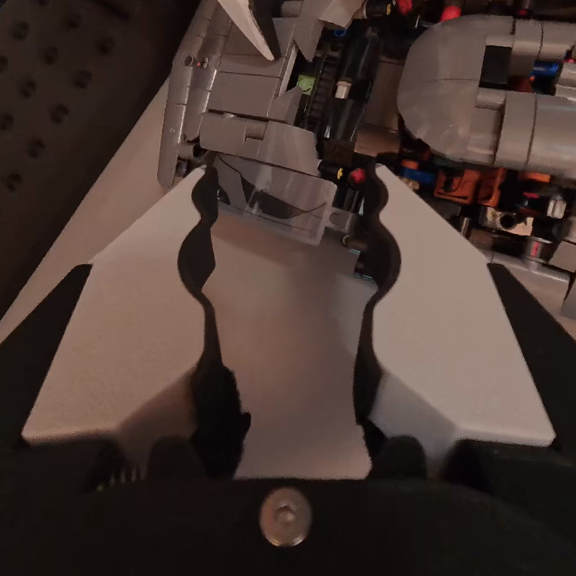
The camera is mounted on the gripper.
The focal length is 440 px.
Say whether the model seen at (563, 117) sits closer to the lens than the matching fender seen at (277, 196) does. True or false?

true

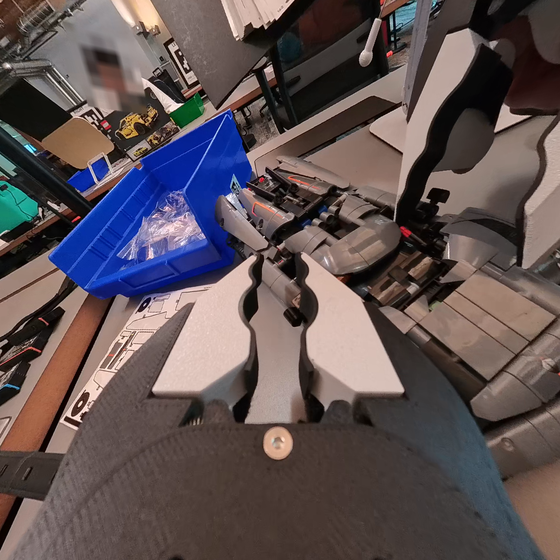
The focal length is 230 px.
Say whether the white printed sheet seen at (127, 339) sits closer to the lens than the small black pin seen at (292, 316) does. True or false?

false

